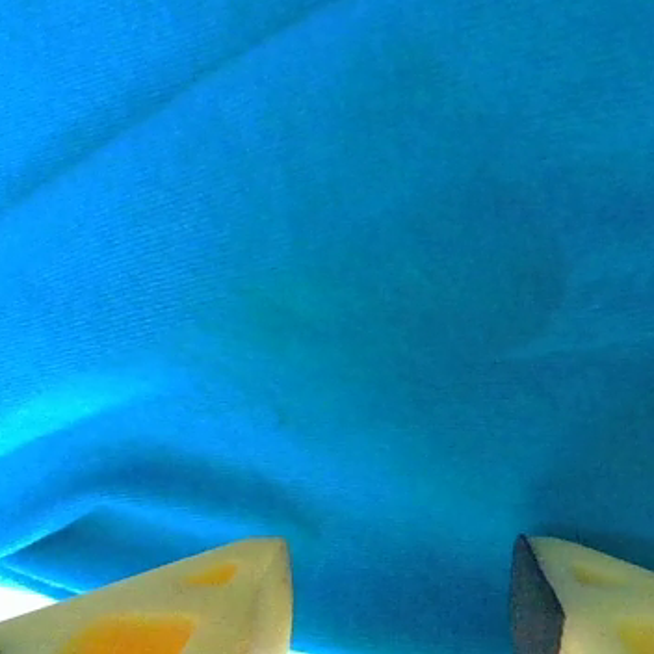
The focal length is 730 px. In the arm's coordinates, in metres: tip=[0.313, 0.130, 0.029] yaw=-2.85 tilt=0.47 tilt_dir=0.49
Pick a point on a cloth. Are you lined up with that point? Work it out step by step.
Cloth: pixel (394, 220)
Where the gripper would land: (443, 509)
Offset right in the image: about -0.008 m
Offset up in the image: about 0.042 m
Image right, in the arm's axes = (cos(yaw), sin(yaw)) = (cos(-2.85), sin(-2.85)) = (-0.958, -0.287)
Image up, in the arm's axes = (-sin(yaw), cos(yaw)) = (0.287, -0.958)
Move = offset right * image right + offset up * image up = -0.008 * (-0.958, -0.287) + 0.042 * (0.287, -0.958) = (0.020, -0.038) m
Target = tip + move = (0.313, 0.130) + (0.020, -0.038) = (0.333, 0.092) m
Length of the move = sqrt(0.020^2 + (-0.038)^2) = 0.043 m
Lined up (within 0.02 m)? 0.043 >= 0.02, so no
